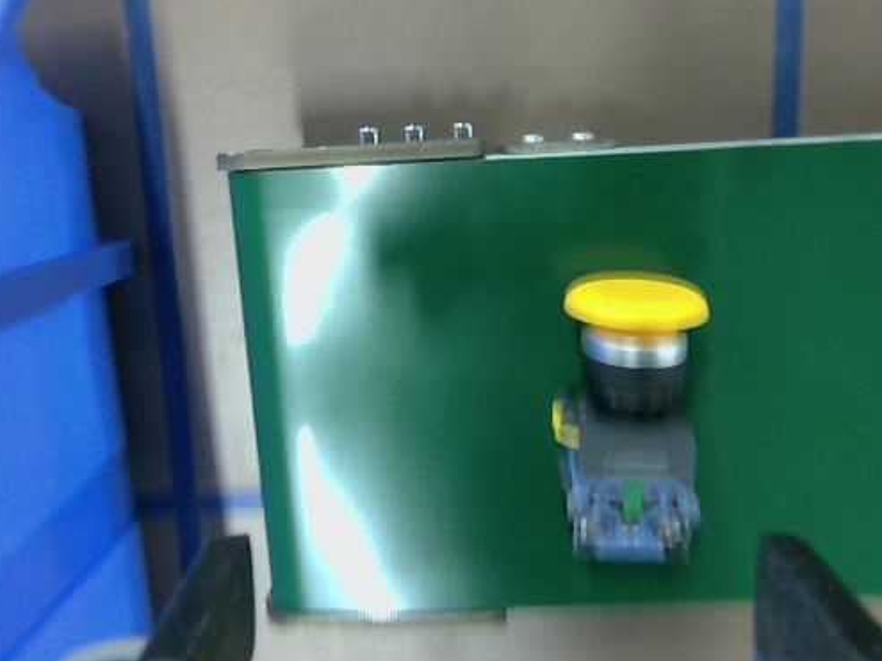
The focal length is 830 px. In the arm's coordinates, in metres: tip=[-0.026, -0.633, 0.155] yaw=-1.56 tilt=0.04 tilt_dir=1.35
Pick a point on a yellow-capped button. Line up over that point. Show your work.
Yellow-capped button: at (631, 303)
Going straight down, the gripper lands at: (501, 404)
Offset right in the image: about 0.039 m
Offset up in the image: about 0.034 m
Image right, in the arm's axes = (cos(yaw), sin(yaw)) = (cos(-1.56), sin(-1.56)) = (0.011, -1.000)
Image up, in the arm's axes = (-sin(yaw), cos(yaw)) = (1.000, 0.011)
Move = offset right * image right + offset up * image up = 0.039 * (0.011, -1.000) + 0.034 * (1.000, 0.011) = (0.034, -0.039) m
New position = tip + move = (-0.026, -0.633) + (0.034, -0.039) = (0.008, -0.672) m
Distance to move = sqrt(0.034^2 + (-0.039)^2) = 0.052 m
Lined up before the move (within 0.02 m)? 0.052 >= 0.02, so no
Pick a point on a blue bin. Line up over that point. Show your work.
Blue bin: at (2, 496)
Going straight down, the gripper lands at: (501, 404)
Offset right in the image: about -0.147 m
Offset up in the image: about -0.018 m
Image right, in the arm's axes = (cos(yaw), sin(yaw)) = (cos(-1.56), sin(-1.56)) = (0.011, -1.000)
Image up, in the arm's axes = (-sin(yaw), cos(yaw)) = (1.000, 0.011)
Move = offset right * image right + offset up * image up = -0.147 * (0.011, -1.000) + (-0.018) * (1.000, 0.011) = (-0.020, 0.147) m
New position = tip + move = (-0.026, -0.633) + (-0.020, 0.147) = (-0.046, -0.486) m
Distance to move = sqrt((-0.020)^2 + 0.147^2) = 0.148 m
Lined up before the move (within 0.02 m)? 0.148 >= 0.02, so no
